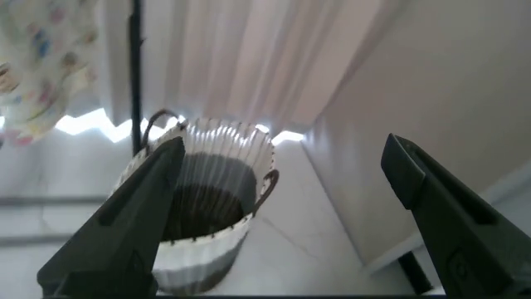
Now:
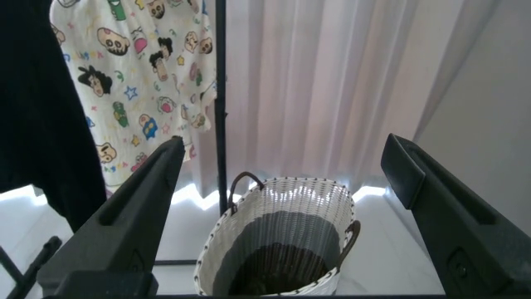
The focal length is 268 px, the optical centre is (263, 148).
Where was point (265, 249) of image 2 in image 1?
[182, 189]
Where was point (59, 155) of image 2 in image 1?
out of view
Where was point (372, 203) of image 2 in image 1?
[289, 148]
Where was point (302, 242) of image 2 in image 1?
[220, 184]
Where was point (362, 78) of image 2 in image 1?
[300, 21]
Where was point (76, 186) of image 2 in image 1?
out of view
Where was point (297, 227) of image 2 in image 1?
[217, 170]
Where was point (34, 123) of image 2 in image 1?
out of view
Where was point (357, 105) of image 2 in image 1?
[290, 50]
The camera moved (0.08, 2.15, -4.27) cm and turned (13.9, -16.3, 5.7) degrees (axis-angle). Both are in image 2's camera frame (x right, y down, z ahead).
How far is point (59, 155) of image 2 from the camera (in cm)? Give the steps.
Match in image 1: out of view, so can't triangulate
Depth by eye ~ 61.5 cm
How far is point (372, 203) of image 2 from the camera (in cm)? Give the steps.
Match in image 1: (289, 148)
Lens distortion: small
Without the rotation = (289, 148) rotated by (-13.9, 16.3, -5.7) degrees = (376, 210)
Disparity in y = 210 - 203 = 7 px, too small to triangulate
Depth by eye ~ 142.9 cm
